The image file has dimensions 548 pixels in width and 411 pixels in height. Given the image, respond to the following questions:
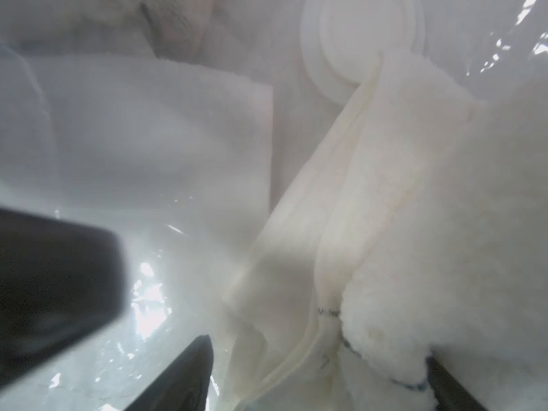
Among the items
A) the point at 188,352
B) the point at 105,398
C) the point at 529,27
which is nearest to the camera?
the point at 188,352

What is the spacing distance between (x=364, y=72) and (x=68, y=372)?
0.215 metres

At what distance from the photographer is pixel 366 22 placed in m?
0.103

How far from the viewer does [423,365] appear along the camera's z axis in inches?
2.56

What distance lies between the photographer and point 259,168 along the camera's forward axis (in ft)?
0.363

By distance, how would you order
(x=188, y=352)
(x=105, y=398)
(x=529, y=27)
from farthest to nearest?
(x=105, y=398) > (x=529, y=27) > (x=188, y=352)

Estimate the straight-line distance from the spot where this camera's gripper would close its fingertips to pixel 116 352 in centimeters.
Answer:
10.1

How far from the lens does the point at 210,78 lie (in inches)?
4.42

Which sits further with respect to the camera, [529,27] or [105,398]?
[105,398]

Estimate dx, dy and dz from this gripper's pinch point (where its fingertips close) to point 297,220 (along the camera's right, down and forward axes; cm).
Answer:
(0.4, -4.7, 0.4)

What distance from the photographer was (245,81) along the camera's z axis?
0.363 ft

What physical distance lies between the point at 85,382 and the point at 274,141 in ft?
0.532

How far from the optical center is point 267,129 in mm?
110

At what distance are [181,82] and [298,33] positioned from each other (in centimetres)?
5.9

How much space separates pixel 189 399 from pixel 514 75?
0.572 feet

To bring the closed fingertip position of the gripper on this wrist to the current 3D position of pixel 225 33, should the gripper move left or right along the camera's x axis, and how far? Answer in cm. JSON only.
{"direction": "left", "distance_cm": 2.9}

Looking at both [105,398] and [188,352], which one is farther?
[105,398]

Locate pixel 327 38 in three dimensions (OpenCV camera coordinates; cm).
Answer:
(2.5, -7.1, 10.6)

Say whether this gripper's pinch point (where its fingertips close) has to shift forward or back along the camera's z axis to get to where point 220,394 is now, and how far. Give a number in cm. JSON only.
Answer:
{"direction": "forward", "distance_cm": 2.2}

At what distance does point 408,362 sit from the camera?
0.066 meters

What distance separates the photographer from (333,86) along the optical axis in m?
0.106

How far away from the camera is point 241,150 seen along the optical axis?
111 millimetres

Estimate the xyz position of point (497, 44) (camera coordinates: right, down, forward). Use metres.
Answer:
(0.096, -0.065, 0.099)

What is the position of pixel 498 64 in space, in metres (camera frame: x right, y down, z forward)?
(0.097, -0.057, 0.099)

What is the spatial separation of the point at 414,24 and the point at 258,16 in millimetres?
70

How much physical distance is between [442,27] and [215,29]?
0.102 m
